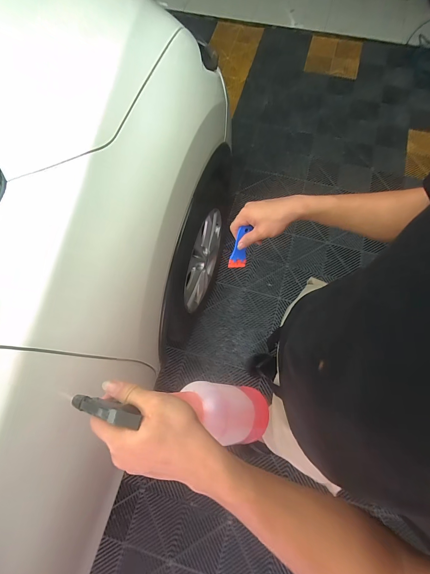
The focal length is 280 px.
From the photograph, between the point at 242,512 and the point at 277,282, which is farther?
the point at 277,282

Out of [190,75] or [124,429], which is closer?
[124,429]

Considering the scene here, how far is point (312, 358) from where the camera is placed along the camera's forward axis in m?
0.354

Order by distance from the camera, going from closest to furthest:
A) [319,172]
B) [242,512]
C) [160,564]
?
1. [242,512]
2. [160,564]
3. [319,172]

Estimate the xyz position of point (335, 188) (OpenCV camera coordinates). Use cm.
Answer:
(77.1, -62.9, 172.2)

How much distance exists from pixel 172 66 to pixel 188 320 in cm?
107.5

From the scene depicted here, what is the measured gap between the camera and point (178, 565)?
1227mm

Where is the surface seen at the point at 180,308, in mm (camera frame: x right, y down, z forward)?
(-177, 109, 1486)

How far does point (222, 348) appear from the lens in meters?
1.459

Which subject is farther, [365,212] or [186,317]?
[186,317]

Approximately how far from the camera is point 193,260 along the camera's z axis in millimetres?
1148

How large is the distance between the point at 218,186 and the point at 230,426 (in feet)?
3.368

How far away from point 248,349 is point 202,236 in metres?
0.644

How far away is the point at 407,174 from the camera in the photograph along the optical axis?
171.3 centimetres

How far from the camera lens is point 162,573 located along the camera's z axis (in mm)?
1220

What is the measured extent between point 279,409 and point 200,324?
2.956ft

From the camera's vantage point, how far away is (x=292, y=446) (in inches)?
23.55

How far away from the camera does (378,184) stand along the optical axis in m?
1.767

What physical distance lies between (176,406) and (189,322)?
1166 mm

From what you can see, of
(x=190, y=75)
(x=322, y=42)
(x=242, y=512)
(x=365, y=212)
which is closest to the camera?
(x=242, y=512)

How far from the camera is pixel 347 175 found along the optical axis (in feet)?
5.749

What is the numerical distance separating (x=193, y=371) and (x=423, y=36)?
274.3 cm

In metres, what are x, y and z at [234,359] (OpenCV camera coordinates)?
(0.102, 0.358, 1.437)
